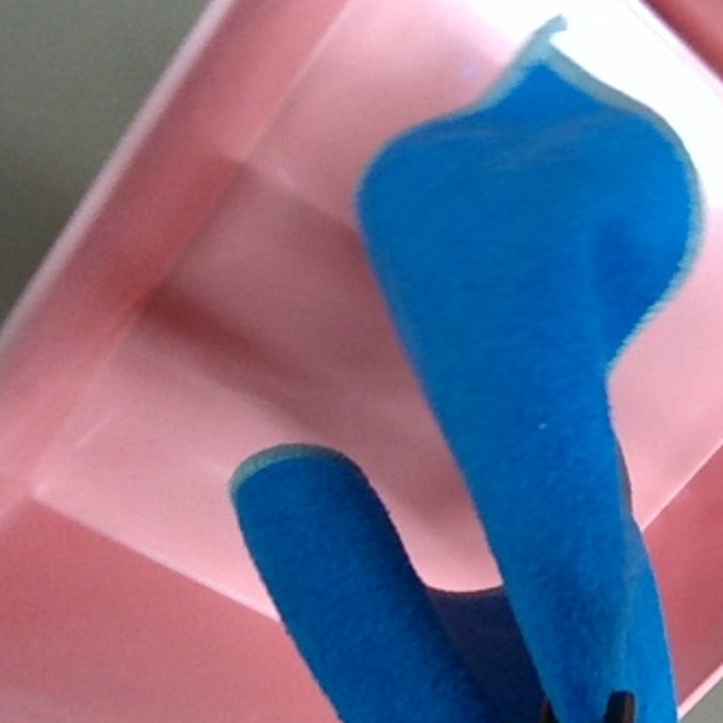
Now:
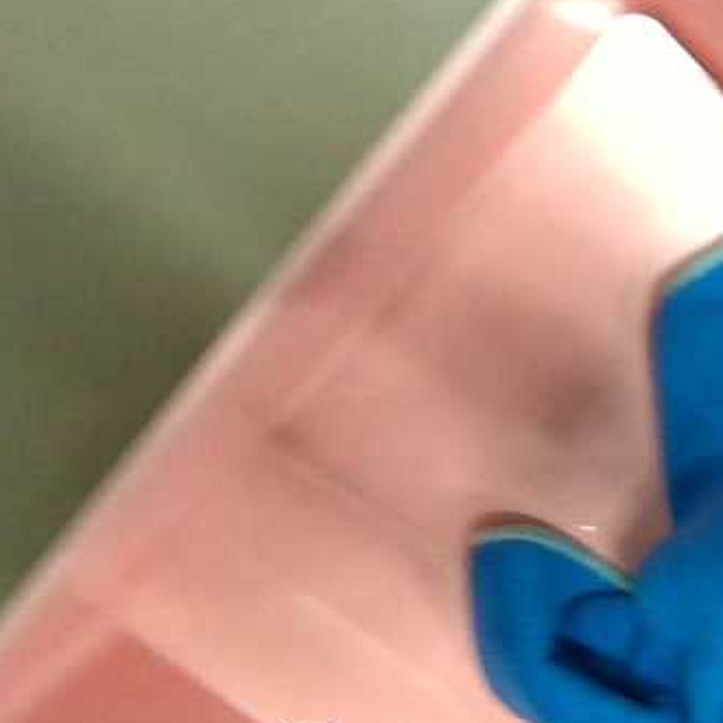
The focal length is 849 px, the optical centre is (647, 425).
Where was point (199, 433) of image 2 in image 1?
[79, 285]
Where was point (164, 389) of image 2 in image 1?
[28, 258]
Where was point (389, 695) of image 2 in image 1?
hidden
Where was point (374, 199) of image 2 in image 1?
[224, 34]
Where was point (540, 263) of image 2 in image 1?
[399, 104]
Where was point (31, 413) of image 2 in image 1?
out of view
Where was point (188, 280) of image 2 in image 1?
[34, 141]
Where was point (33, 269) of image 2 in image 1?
out of view
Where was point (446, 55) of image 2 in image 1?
out of view
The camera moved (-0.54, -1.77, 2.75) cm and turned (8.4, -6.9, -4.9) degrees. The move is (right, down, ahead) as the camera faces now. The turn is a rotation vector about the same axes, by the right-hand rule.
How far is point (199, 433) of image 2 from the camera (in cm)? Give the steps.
In image 1: (79, 285)
Lens distortion: too large to triangulate
Depth ≈ 23.0 cm
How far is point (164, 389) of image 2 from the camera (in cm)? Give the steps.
In image 1: (28, 258)
Lens distortion: too large to triangulate
Depth ≈ 30.2 cm
